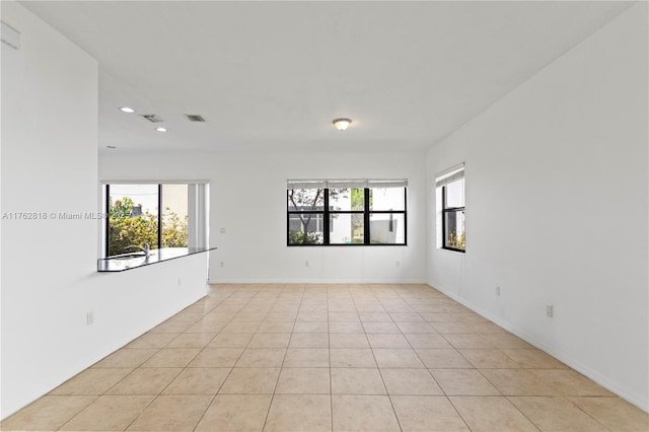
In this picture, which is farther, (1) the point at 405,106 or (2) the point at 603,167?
(1) the point at 405,106

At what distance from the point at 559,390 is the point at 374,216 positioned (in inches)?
179

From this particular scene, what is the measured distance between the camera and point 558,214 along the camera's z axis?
283cm

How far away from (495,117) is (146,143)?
549cm

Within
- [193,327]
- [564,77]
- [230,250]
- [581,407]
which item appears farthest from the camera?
[230,250]

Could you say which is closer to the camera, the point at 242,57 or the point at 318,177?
the point at 242,57

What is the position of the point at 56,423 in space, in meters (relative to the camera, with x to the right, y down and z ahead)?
(-1.61, 1.24, 1.95)

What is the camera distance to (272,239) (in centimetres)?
650

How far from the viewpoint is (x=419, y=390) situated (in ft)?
7.64

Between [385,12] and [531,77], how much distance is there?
1.84 m

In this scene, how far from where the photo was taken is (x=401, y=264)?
256 inches

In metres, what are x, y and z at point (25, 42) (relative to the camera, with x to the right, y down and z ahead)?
(-1.99, -1.16, 2.16)

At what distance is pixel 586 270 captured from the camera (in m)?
2.54

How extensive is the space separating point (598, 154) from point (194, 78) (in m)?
3.50

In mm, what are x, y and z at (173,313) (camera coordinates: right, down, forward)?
(-1977, 1285, 4270)

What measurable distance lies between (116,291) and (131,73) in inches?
80.8

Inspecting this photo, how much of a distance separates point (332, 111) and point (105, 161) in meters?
5.15

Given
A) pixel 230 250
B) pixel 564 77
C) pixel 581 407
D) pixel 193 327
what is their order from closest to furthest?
pixel 581 407
pixel 564 77
pixel 193 327
pixel 230 250

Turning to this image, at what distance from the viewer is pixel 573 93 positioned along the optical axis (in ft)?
8.73

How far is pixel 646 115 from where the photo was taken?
2066 millimetres

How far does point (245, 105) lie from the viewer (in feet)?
12.7

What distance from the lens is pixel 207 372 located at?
262 centimetres

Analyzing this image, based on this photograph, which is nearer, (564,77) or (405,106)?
(564,77)
